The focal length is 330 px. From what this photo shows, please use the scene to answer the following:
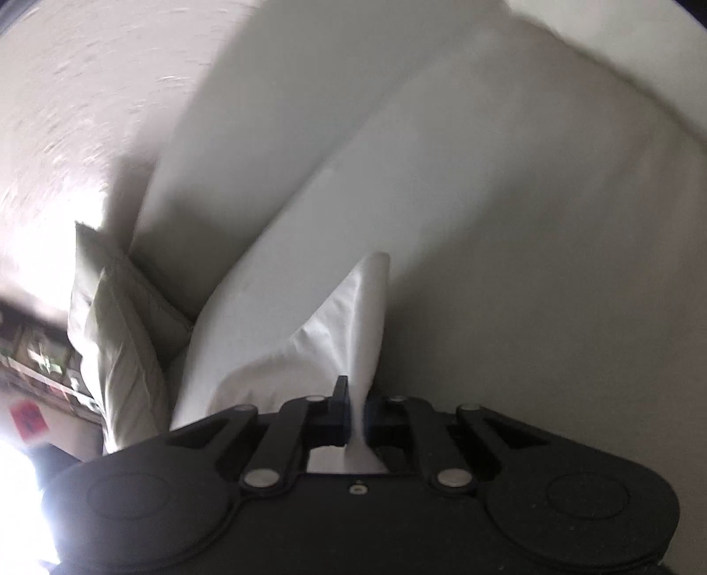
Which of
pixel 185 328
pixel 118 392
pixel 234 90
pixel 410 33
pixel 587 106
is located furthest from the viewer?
pixel 185 328

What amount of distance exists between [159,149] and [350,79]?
49.2 centimetres

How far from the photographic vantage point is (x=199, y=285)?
2.193 ft

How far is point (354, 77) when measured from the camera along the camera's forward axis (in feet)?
1.09

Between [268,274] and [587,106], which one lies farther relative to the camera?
[268,274]

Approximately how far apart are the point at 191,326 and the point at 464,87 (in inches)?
28.67

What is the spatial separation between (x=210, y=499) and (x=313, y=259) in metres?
0.22

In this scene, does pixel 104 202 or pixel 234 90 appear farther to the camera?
pixel 104 202

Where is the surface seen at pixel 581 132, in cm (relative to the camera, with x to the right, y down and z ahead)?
(9.4, -7.6, 10.1)

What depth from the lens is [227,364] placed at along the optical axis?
1.085 ft

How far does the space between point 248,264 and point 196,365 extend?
19.2 cm

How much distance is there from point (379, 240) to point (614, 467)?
16.8cm

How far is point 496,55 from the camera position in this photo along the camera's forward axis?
0.560 feet

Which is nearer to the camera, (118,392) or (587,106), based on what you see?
(587,106)

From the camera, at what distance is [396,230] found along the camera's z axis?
0.599ft

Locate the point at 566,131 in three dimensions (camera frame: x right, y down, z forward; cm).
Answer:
(9.1, -7.9, 10.8)

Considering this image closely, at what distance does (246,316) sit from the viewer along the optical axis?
33.7cm

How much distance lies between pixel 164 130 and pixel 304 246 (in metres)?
0.55

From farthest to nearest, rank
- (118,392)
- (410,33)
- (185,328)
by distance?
(185,328) → (118,392) → (410,33)

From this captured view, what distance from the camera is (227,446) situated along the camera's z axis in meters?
0.07

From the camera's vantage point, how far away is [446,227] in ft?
0.49

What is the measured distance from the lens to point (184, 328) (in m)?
0.69

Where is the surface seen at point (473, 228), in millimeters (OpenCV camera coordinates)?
(49, -36, 136)
